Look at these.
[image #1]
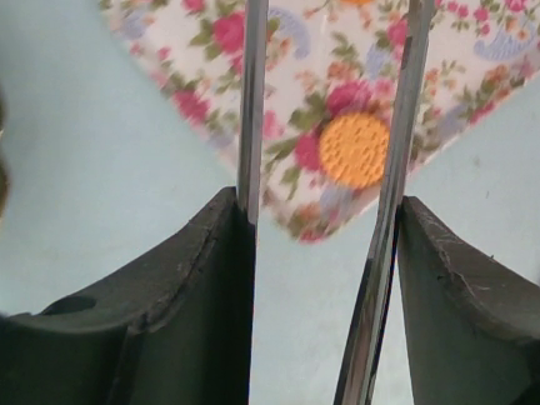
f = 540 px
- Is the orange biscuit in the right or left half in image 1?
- right
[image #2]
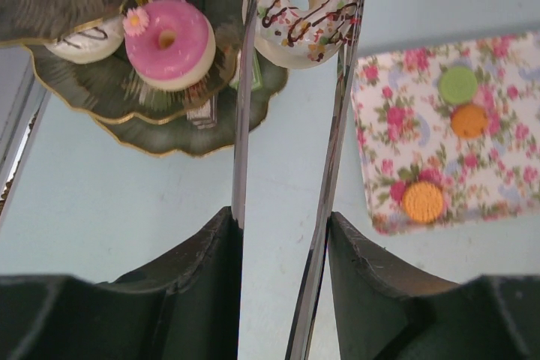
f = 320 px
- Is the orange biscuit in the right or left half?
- right
